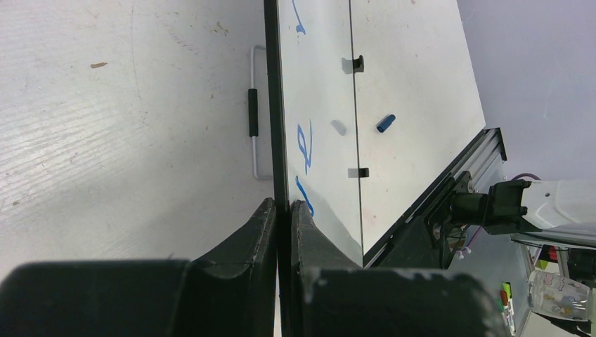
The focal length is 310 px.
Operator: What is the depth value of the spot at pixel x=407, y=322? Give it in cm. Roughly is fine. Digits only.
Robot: 3
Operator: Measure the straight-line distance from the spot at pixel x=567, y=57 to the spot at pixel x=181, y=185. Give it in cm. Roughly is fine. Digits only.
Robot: 77
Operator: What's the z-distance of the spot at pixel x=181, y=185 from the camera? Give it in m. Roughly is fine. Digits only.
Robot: 0.29
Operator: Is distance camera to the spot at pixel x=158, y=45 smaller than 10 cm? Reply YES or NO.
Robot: NO.
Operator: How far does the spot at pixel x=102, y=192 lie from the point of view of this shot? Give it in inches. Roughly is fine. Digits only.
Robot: 10
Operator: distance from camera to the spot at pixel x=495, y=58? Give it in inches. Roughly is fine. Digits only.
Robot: 27
